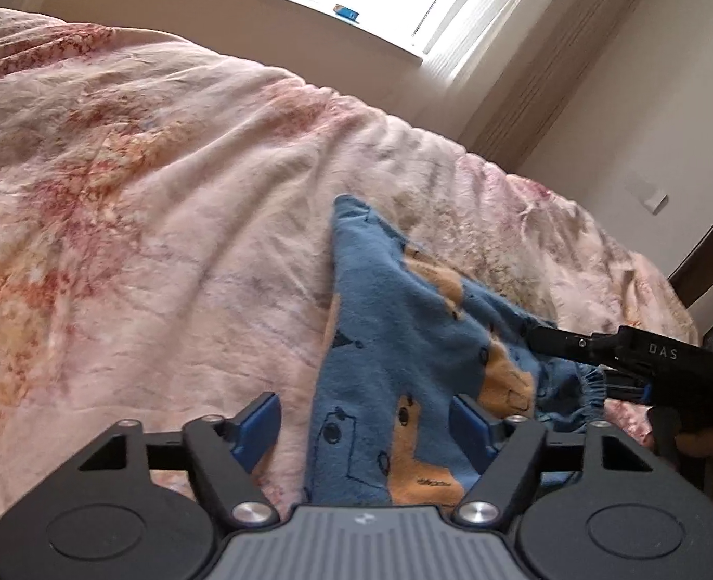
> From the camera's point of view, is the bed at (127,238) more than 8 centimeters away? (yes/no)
yes
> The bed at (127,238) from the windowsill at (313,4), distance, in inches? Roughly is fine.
63 inches
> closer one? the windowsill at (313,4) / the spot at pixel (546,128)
the windowsill at (313,4)
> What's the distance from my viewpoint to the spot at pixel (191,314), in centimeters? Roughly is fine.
17 centimeters
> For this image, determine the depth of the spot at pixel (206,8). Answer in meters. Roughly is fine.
1.09 meters
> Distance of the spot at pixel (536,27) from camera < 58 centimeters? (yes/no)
no
